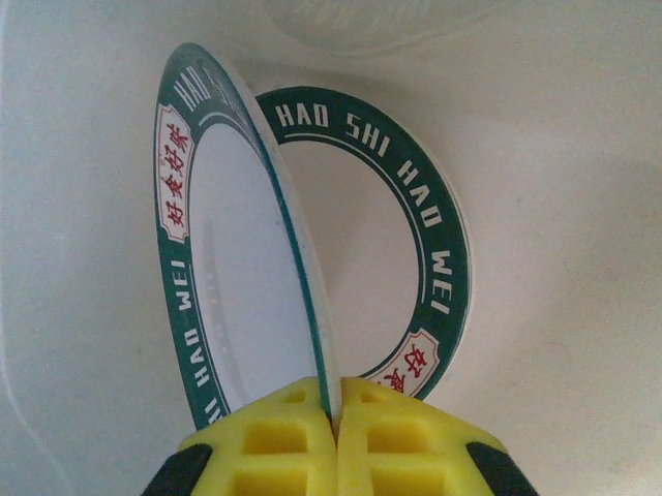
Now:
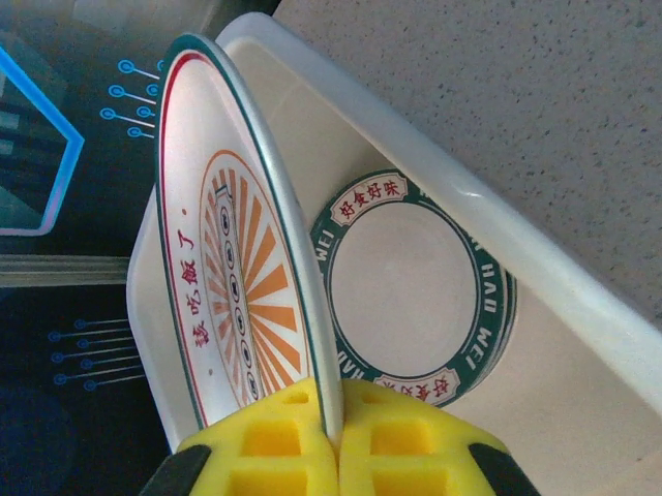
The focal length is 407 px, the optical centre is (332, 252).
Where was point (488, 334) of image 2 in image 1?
[446, 255]
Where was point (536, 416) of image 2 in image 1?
[549, 343]
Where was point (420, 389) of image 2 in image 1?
[391, 378]
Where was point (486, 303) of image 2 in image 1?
[424, 217]
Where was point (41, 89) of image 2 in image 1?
out of view
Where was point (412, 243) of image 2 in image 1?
[301, 193]
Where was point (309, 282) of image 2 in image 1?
moved
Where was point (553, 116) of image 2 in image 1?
out of view
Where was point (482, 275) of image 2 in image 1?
[403, 183]
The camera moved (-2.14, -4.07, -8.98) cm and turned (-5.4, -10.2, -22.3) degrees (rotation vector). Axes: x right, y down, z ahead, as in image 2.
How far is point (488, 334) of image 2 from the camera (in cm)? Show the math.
Same point in image 1: (446, 255)
Lens distortion: small
Corrected for the turn = (446, 255) rotated by (5.4, 10.2, 22.3) degrees = (524, 277)
Shift in y = 277 - 334 = -57 px
Pixels from centre = 277 - 252 = 25 px
Depth = (focal length · move down - pixels from centre · move ahead) / shift = (407 · (-4.07) - 25 · (-8.98)) / (-57) = (-1656.49 - (-224.5)) / (-57) = -1431.99 / (-57) = 25.1 cm
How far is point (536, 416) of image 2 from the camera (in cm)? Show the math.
Same point in image 1: (549, 343)
Lens distortion: small
Corrected for the turn = (549, 343) rotated by (5.4, 10.2, 22.3) degrees = (593, 408)
Shift in x = 593 - 536 = 57 px
Pixels from centre = 593 - 332 = 261 px
Depth = (focal length · move right - pixels from centre · move ahead) / shift = (407 · (-2.14) - 261 · (-8.98)) / 57 = (-870.98 - (-2343.78)) / 57 = 1472.8 / 57 = 25.8 cm
